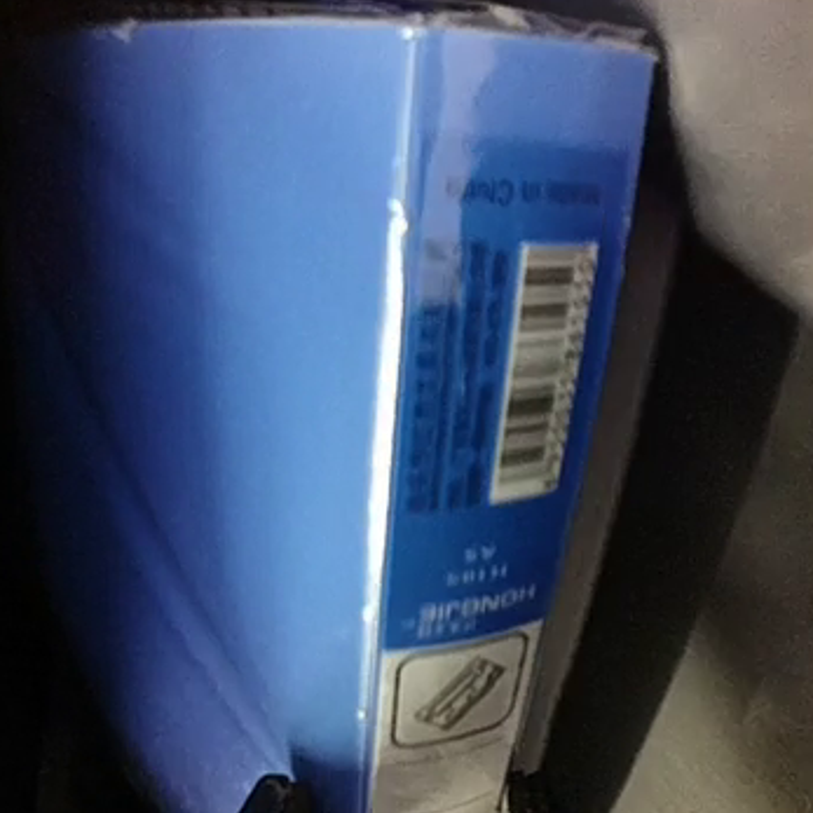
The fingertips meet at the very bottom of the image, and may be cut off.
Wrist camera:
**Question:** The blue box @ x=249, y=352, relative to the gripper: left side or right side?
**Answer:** Left!

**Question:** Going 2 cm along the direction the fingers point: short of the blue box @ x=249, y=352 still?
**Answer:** Nope.

